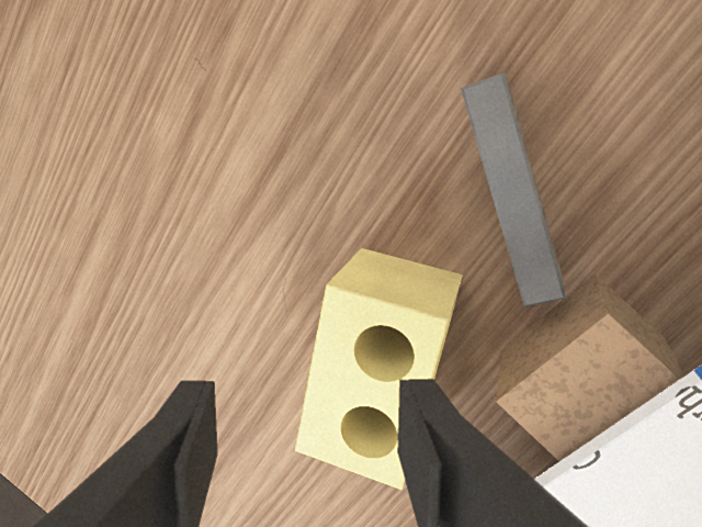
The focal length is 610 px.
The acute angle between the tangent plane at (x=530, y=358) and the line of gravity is 0 degrees.
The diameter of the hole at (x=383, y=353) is 1.9 centimetres.
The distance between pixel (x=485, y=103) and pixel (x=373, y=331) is 8.3 centimetres.
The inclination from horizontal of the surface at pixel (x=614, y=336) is 0 degrees.
